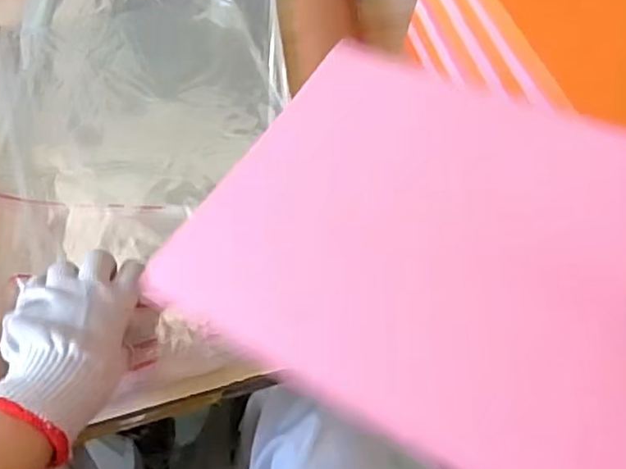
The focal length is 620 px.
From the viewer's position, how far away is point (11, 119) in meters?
0.571

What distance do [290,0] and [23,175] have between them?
1.117 feet

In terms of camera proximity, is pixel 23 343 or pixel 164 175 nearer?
pixel 23 343

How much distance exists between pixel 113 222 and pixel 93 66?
0.177 meters

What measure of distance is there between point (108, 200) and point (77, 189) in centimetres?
3.0

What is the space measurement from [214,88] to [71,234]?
20.5 cm

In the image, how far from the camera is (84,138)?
1.901 feet

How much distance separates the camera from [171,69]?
0.623m

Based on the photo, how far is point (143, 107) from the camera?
60.4 cm

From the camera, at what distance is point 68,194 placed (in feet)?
1.813

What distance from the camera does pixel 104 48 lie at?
2.022 ft

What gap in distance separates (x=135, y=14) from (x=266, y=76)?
0.163 metres

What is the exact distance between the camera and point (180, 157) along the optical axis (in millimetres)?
590

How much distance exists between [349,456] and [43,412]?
264 millimetres

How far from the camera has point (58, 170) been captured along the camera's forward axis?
1.834 ft

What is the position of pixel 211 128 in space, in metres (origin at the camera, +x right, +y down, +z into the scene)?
(-0.102, -0.107, 0.604)

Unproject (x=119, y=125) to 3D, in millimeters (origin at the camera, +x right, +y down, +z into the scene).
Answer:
(-191, -108, 593)

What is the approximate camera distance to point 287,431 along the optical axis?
0.600m

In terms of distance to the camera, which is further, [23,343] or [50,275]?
[50,275]

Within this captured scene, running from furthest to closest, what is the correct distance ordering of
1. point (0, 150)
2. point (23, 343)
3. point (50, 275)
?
1. point (0, 150)
2. point (50, 275)
3. point (23, 343)

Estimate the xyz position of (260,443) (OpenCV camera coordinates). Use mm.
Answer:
(-52, 196, 628)

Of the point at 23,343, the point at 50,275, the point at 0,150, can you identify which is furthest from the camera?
the point at 0,150
